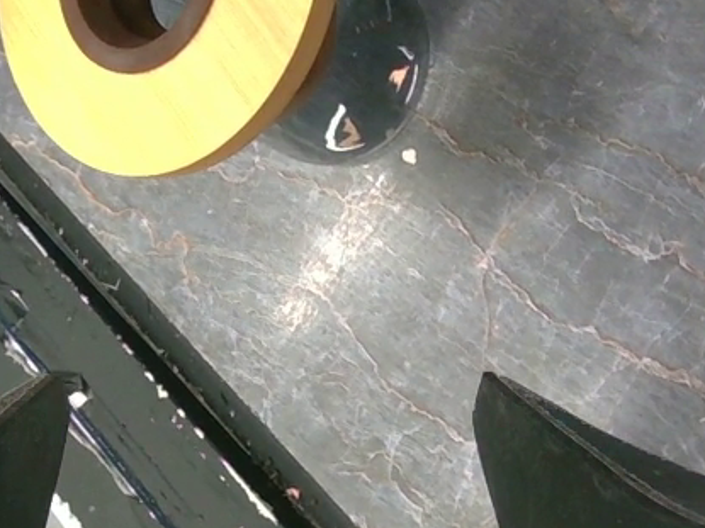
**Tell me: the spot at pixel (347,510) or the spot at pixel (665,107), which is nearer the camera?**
spot at pixel (665,107)

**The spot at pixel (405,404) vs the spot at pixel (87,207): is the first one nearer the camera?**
Yep.

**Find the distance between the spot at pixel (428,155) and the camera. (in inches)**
12.8

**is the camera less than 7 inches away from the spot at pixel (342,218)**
Nope.

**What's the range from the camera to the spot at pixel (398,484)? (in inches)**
13.4

